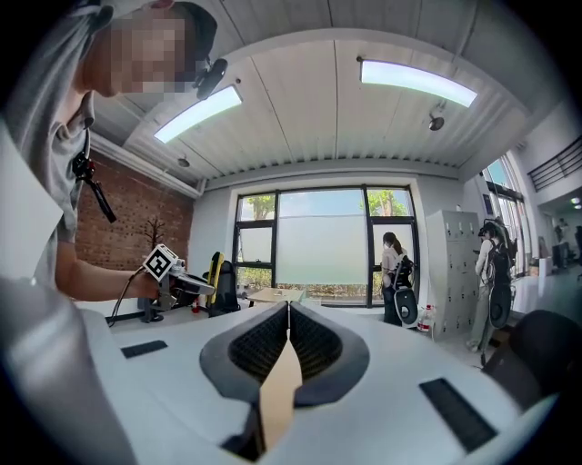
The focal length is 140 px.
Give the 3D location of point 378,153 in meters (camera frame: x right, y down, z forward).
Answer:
(1.513, -1.342, 1.882)

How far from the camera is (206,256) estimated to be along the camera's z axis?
2.643 meters

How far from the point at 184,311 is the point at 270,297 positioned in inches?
85.66

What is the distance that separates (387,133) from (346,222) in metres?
1.585

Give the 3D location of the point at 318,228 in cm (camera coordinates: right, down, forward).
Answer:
(55.9, -9.9, 251.1)

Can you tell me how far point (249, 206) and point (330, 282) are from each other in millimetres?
2277

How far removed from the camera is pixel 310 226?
2.556 meters

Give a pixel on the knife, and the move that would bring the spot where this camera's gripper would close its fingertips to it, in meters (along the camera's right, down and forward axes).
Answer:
(215, 276), offset (-0.200, 0.068, 0.247)

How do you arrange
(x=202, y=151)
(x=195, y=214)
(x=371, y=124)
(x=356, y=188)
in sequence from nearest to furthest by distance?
(x=371, y=124)
(x=202, y=151)
(x=356, y=188)
(x=195, y=214)

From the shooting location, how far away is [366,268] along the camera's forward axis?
7.166 ft

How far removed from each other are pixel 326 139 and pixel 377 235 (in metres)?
1.804

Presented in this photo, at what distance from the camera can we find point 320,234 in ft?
8.152

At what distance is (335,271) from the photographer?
2.323 m

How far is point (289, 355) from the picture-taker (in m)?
0.526

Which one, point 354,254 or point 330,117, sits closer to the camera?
point 330,117

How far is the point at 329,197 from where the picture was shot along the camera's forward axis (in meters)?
2.552

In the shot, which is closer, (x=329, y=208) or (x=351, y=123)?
(x=351, y=123)

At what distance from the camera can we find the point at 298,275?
8.097 ft
